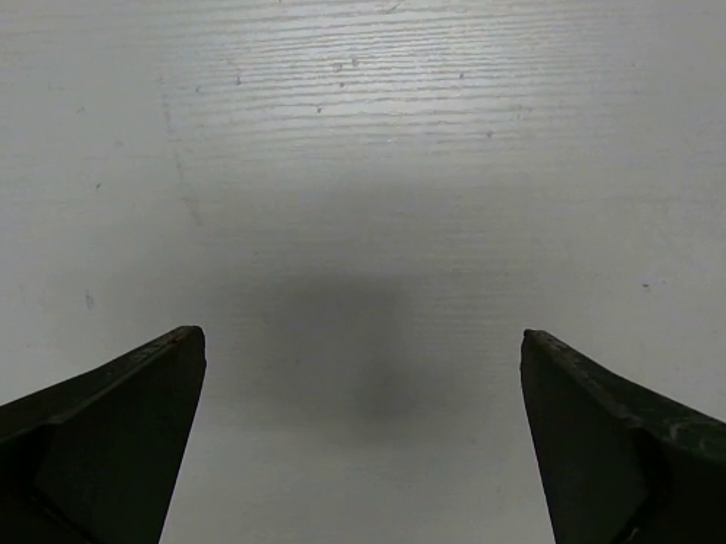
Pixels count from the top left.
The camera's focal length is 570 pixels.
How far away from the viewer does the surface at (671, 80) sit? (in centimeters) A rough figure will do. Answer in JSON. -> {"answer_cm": 24}
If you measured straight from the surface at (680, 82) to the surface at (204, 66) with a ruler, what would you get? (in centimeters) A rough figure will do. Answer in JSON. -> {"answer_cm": 20}
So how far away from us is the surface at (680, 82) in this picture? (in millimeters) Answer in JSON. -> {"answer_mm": 238}
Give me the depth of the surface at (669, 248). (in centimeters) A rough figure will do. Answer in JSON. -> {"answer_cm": 26}
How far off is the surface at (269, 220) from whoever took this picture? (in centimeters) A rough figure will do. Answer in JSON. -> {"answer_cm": 25}
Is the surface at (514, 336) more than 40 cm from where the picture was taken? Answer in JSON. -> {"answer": false}
